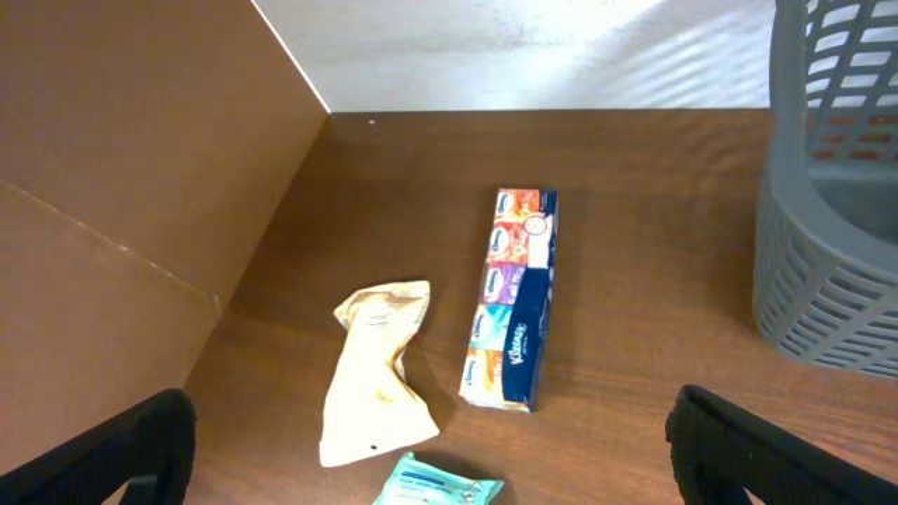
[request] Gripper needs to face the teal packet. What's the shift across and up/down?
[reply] left by 32 mm, down by 341 mm
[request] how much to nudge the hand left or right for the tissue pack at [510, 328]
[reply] right by 64 mm
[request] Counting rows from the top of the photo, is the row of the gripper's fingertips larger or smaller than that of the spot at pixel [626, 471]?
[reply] smaller
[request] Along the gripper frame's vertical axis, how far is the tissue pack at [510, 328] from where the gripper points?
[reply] down by 217 mm
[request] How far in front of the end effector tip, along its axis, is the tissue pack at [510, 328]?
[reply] 336 mm
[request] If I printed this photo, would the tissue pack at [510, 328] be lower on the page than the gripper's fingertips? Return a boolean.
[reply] false
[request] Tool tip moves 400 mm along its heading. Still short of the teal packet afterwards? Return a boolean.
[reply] false
